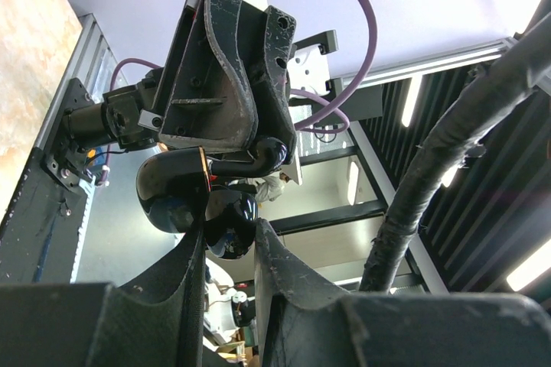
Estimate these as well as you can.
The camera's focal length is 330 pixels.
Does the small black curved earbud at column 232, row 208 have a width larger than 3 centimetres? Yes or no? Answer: no
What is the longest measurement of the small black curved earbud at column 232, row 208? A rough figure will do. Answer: 3 centimetres
